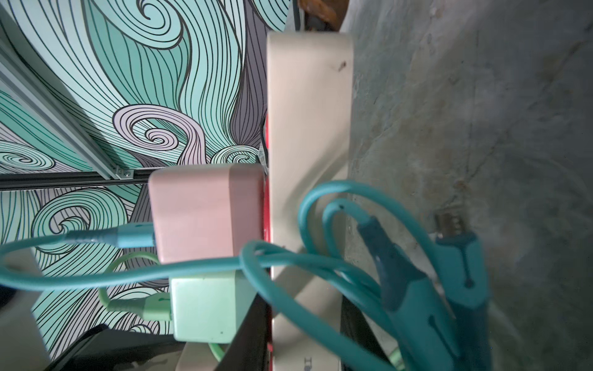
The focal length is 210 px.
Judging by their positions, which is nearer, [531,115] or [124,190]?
[531,115]

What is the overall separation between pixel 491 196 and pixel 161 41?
44.6cm

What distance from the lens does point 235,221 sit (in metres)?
0.088

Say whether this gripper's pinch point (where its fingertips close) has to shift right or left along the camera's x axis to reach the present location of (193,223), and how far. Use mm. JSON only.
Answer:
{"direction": "left", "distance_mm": 46}

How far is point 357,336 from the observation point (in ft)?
0.221

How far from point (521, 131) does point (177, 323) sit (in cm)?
15.9

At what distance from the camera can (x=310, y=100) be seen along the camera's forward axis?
68 mm

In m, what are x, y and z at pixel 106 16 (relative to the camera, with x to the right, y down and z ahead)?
(-0.275, -0.217, 0.291)

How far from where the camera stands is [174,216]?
0.086 meters

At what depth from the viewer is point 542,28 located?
6.4 centimetres

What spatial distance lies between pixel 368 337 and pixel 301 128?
2.65 inches

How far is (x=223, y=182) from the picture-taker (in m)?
0.085

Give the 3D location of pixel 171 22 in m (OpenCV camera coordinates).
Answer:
(-0.197, -0.226, 0.312)

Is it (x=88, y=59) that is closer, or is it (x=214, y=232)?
(x=214, y=232)

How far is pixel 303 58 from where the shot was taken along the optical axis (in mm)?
65

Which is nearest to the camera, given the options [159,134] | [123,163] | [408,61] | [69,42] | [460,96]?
[460,96]

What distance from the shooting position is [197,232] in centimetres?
8.7

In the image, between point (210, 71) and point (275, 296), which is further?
point (210, 71)

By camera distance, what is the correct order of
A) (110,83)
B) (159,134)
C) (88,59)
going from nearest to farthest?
(88,59) → (110,83) → (159,134)

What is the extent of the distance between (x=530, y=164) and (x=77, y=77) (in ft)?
1.846

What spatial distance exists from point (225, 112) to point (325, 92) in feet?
1.561

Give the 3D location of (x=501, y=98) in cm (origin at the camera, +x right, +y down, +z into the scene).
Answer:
(7.1, -2.8, 7.4)

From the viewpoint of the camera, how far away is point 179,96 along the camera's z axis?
1.404 feet

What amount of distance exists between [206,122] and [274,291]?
1.714ft

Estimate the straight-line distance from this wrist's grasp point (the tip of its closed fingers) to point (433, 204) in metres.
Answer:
0.074

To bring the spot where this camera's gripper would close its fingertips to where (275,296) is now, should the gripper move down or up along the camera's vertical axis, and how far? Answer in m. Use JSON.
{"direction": "up", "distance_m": 0.020}

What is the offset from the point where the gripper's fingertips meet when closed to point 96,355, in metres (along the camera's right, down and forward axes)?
(-0.125, 0.047, 0.031)
